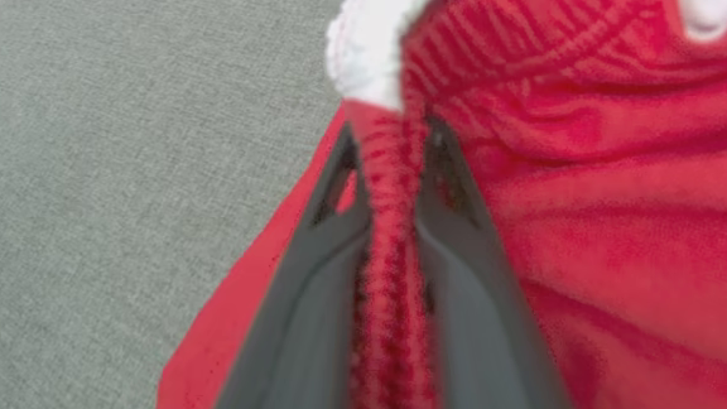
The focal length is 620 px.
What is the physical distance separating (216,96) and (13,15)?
0.175 meters

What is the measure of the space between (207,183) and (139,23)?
10.4 cm

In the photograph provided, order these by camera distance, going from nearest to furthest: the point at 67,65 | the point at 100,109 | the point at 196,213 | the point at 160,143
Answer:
the point at 196,213, the point at 160,143, the point at 100,109, the point at 67,65

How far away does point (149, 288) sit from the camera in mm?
213

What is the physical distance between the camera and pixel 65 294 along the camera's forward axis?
0.230 metres

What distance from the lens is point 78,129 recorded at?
0.262 metres

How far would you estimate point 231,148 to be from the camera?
22.1 centimetres

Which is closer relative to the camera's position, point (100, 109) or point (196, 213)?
point (196, 213)

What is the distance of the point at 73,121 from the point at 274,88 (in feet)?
0.328

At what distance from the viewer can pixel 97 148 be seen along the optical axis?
9.89 inches

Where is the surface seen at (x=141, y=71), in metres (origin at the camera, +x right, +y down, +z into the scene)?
(-0.094, -0.057, 0.260)

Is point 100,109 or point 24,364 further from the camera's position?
point 100,109

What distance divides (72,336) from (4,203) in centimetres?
7.9

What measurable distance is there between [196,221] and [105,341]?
0.048 meters

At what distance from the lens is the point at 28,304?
0.237 meters

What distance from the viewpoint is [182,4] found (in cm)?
26.8

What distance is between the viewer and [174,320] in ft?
0.672

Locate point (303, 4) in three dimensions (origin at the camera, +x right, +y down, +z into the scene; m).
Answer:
(-0.024, -0.080, 0.237)

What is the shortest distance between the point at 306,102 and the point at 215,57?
0.177 ft

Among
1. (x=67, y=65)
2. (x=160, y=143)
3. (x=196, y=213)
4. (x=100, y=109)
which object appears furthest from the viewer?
(x=67, y=65)

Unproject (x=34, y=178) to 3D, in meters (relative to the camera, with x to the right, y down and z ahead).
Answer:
(-0.136, -0.011, 0.261)

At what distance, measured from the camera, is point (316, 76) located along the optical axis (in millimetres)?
218
